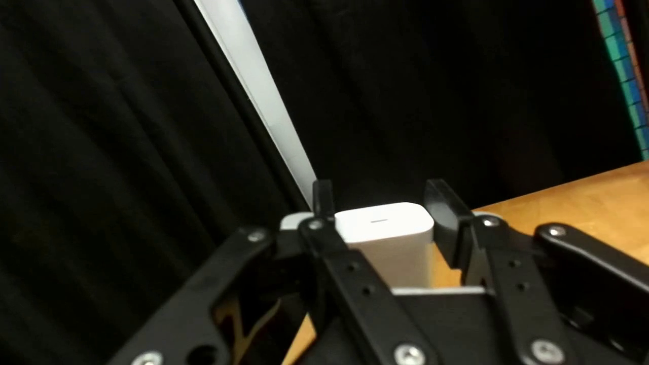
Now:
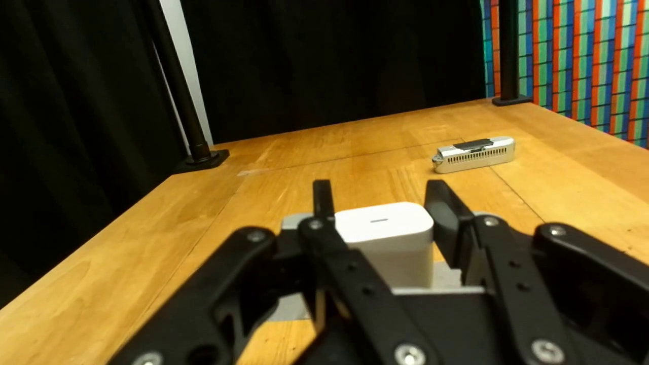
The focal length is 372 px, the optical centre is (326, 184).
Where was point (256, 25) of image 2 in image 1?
[365, 137]
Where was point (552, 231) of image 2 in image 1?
on the gripper
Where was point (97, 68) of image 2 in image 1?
[245, 226]
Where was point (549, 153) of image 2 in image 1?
out of view
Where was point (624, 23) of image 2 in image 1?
out of view
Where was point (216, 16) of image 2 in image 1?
[328, 137]
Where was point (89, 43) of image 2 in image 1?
[236, 208]
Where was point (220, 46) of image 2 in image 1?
[336, 160]
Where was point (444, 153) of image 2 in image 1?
hidden
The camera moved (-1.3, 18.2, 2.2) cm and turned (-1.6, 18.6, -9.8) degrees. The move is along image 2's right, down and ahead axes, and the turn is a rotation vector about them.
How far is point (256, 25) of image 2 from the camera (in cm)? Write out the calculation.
Match in image 1: (365, 137)
Lens distortion: small
Corrected for the turn = (365, 137) rotated by (1.6, -18.6, 9.8) degrees = (252, 123)
Parallax in y = 123 − 25 = 98 px
Pixels from centre = 123 − 184 = -61 px
Depth = (focal length × move down − pixels from centre × move ahead) ÷ parallax = (372 × 18.2 − (-61) × 2.2) ÷ 98 = (6770.4 − (-134.2)) ÷ 98 = 6904.6 ÷ 98 = 70.5 cm
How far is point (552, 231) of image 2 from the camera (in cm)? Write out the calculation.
Match in image 1: it moves with the camera, so can't triangulate
Depth ≈ 11.8 cm
